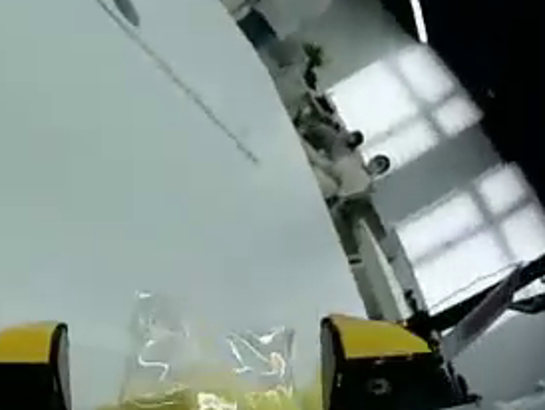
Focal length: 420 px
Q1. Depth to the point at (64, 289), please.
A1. The point at (64, 289) sits about 136 millimetres away.

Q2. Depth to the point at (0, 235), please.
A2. The point at (0, 235) sits about 117 millimetres away.

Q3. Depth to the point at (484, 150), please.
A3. The point at (484, 150) sits about 4889 millimetres away.

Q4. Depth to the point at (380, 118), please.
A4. The point at (380, 118) sits about 5418 millimetres away.

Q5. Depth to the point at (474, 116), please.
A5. The point at (474, 116) sits about 5030 millimetres away.

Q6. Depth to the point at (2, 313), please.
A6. The point at (2, 313) sits about 106 millimetres away.

